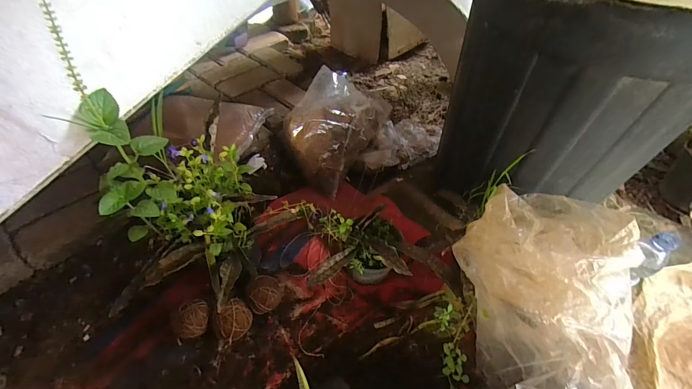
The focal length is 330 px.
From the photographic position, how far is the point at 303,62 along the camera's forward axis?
1.316 m

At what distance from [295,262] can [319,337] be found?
0.559ft

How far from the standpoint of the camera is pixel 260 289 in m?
0.628

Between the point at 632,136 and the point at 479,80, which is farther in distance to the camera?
the point at 479,80

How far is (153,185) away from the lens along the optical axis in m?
0.572

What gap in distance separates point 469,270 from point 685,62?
1.271 ft

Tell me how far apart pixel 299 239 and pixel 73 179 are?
1.899 ft

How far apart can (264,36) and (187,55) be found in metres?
0.933

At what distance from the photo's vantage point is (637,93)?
451 mm

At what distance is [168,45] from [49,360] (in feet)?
2.028

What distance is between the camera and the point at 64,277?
0.723 meters

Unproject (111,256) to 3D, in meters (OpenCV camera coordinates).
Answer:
(-0.540, 0.142, 0.758)

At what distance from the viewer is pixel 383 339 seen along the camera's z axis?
642 millimetres

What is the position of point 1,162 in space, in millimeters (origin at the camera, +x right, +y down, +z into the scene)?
(-447, -41, 427)

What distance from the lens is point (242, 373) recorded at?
1.946ft

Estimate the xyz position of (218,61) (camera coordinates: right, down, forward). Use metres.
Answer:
(-0.486, -0.508, 1.257)

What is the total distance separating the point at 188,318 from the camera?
60.0 centimetres

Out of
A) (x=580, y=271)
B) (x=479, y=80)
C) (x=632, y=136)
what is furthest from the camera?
(x=479, y=80)

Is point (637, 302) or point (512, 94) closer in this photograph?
point (512, 94)

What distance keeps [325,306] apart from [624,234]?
51.4cm

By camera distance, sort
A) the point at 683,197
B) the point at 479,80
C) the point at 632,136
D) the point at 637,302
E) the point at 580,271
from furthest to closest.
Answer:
the point at 683,197, the point at 637,302, the point at 479,80, the point at 632,136, the point at 580,271

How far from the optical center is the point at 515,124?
583 millimetres
